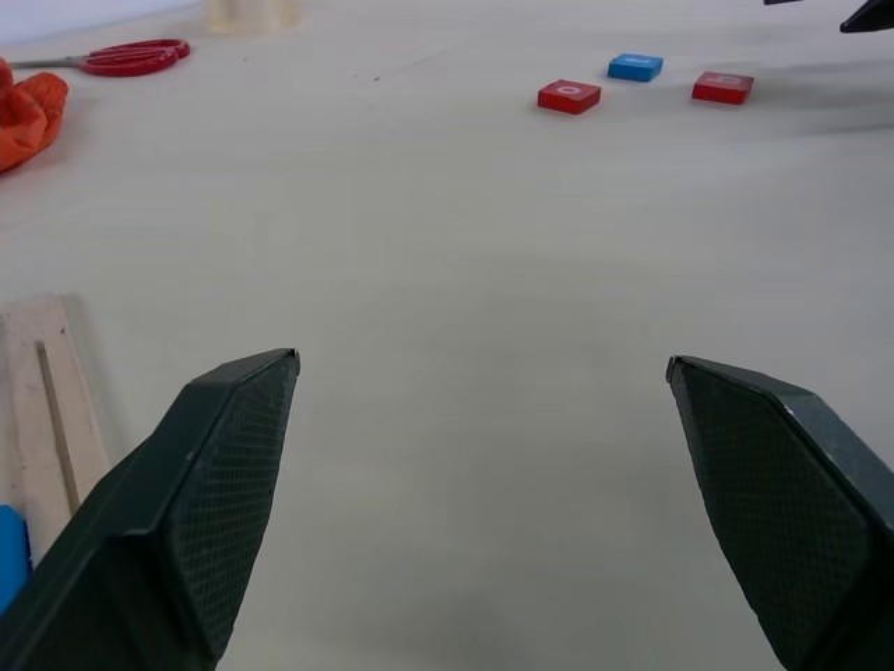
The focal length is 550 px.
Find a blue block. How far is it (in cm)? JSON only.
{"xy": [632, 66], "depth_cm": 37.8}
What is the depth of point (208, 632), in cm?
6.4
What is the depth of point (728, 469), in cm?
8.1
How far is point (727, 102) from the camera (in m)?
0.343
